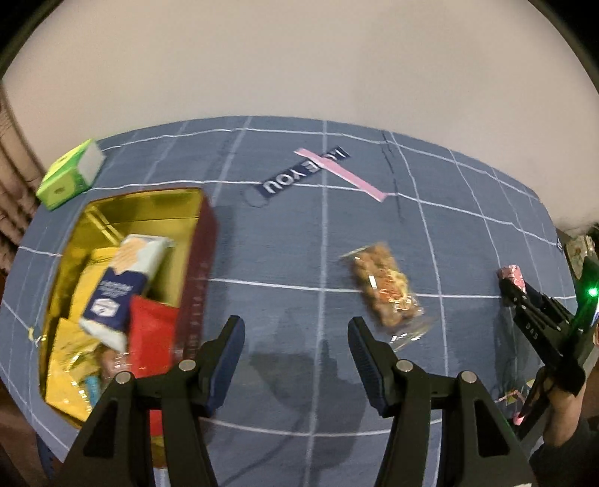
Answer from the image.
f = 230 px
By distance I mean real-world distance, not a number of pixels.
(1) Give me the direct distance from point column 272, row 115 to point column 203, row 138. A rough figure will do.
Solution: Approximately 12 centimetres
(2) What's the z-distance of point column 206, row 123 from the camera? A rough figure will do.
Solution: Approximately 33 centimetres
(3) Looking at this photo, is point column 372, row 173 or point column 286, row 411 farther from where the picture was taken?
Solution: Point column 372, row 173
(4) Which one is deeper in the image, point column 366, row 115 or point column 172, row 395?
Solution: Point column 366, row 115
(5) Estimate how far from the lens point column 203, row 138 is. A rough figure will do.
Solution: Approximately 31 centimetres
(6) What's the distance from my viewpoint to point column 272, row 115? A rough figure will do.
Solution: Approximately 34 centimetres
